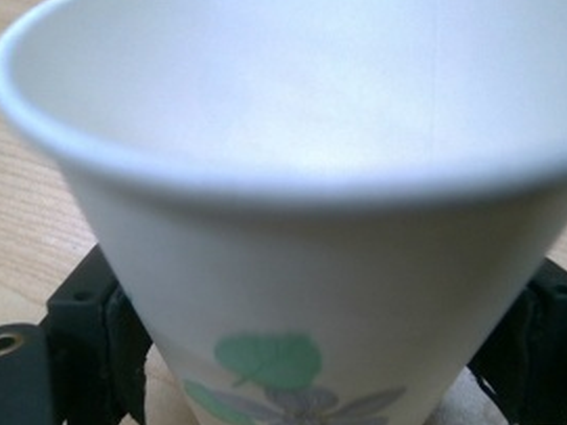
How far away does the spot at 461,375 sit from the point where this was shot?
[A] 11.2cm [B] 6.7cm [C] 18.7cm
A
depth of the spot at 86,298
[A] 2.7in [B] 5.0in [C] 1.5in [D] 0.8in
A
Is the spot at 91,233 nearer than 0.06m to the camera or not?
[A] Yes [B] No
B
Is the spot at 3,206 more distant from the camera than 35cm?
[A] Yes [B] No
B
